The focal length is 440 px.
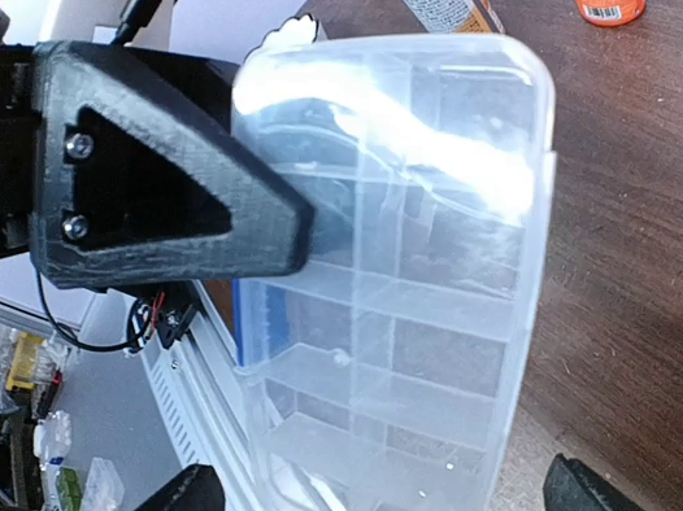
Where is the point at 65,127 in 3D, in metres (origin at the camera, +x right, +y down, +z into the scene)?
(-0.067, -0.030, 0.089)

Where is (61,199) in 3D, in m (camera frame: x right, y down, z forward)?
(-0.071, -0.014, 0.095)

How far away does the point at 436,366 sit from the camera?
0.294 ft

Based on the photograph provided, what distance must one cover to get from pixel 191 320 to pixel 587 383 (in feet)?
1.205

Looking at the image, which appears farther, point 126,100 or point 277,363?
point 277,363

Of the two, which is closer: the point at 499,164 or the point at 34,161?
the point at 499,164

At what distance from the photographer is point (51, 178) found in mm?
94

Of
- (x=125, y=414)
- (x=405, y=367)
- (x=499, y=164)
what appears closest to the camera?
(x=499, y=164)

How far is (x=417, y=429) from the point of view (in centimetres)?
9.4

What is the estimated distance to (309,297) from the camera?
0.329 feet

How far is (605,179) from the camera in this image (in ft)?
0.710

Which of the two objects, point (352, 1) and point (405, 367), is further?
point (352, 1)

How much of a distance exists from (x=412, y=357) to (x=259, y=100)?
6.6 cm

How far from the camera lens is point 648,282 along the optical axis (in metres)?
0.183

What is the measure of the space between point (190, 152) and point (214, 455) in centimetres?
32.3

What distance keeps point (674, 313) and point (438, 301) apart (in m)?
0.164

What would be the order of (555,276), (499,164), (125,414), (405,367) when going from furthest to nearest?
(125,414) → (555,276) → (405,367) → (499,164)

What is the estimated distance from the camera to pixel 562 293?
21.2cm

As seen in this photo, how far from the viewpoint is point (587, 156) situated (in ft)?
0.749

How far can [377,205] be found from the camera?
88 millimetres

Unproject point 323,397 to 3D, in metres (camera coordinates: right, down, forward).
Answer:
(-0.005, 0.035, 0.104)

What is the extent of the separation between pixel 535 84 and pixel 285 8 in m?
0.671

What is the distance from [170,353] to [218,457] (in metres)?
0.144
